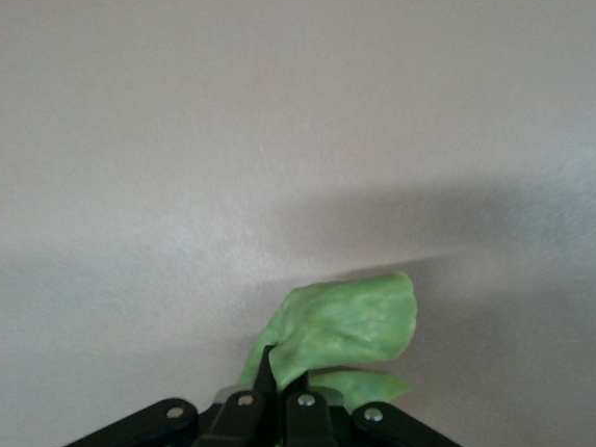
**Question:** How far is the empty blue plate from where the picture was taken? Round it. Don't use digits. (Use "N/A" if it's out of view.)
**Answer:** N/A

**Question:** If I'm looking through this camera, how far away is the surface at <520, 62>? Round it. Don't use digits.
**Answer:** eighteen centimetres

**Question:** Can the camera see the wrinkly green lettuce right now? Reply YES or NO.
**Answer:** YES

